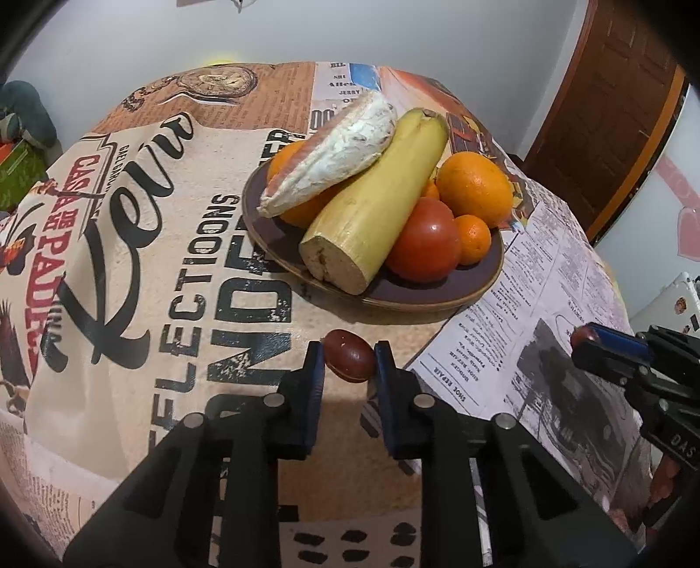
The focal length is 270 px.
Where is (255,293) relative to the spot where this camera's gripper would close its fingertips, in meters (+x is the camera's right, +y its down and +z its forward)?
(-0.051, -0.028, 0.008)

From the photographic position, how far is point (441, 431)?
0.06 meters

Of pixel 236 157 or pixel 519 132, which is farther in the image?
pixel 519 132

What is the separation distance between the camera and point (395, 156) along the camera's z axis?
0.366 ft

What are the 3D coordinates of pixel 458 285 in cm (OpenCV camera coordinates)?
(6.4, 0.3, 15.1)

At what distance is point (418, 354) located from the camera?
0.13m

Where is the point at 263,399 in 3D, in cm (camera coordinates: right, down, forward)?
(-2.8, 3.9, 7.9)

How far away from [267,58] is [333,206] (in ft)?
3.87

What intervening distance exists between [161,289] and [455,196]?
19.6 cm

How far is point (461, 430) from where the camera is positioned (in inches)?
2.49

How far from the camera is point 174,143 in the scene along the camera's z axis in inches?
7.67

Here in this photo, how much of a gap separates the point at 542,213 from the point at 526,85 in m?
1.83

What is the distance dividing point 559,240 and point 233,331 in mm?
310

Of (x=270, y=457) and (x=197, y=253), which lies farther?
(x=197, y=253)

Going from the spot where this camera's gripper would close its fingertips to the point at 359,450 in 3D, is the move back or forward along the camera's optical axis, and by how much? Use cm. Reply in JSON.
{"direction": "back", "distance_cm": 2.8}

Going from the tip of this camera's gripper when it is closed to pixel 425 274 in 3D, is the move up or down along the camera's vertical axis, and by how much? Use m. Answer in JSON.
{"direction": "up", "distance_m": 0.039}

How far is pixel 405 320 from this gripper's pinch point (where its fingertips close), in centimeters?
3.6

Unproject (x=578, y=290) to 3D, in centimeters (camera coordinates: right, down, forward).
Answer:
(21.9, 0.8, 19.1)

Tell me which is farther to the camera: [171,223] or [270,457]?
[171,223]

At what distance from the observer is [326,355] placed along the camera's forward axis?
4.75 inches

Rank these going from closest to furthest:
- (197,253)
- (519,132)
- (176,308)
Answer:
(176,308) → (197,253) → (519,132)

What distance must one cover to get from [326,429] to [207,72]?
0.50 m

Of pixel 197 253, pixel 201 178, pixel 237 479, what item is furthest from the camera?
pixel 201 178

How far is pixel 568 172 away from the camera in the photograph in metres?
1.32

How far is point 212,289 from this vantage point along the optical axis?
5.31 inches

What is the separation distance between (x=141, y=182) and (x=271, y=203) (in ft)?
0.53

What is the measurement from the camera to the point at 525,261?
19.1 cm
